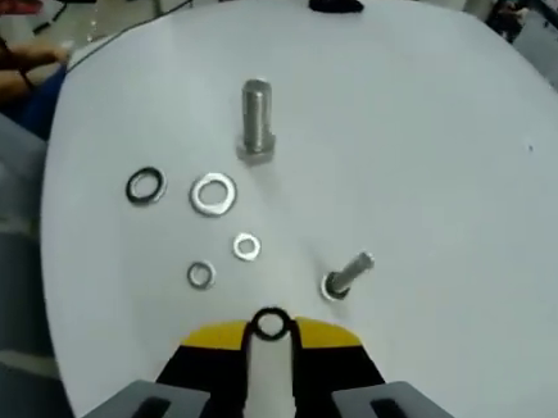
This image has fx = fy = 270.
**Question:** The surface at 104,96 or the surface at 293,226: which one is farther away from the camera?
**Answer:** The surface at 104,96

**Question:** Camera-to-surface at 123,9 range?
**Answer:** 210.4 cm

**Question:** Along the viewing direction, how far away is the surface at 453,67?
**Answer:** 33.0 cm

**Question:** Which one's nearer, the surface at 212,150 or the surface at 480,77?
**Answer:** The surface at 212,150

